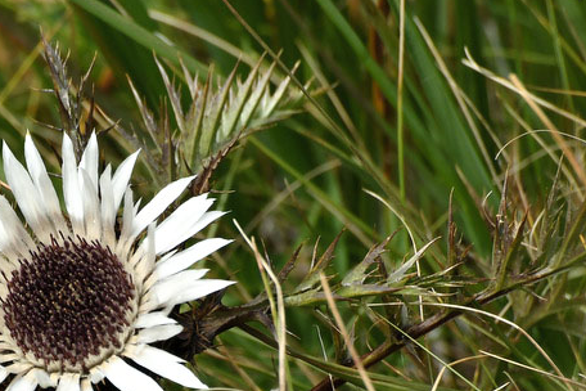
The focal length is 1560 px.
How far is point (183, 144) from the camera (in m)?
0.41
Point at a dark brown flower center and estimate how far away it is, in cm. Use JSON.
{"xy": [70, 304], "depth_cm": 38.8}
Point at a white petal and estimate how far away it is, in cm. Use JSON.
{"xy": [90, 190], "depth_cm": 39.4}
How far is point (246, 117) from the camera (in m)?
0.42
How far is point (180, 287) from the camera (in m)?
0.37
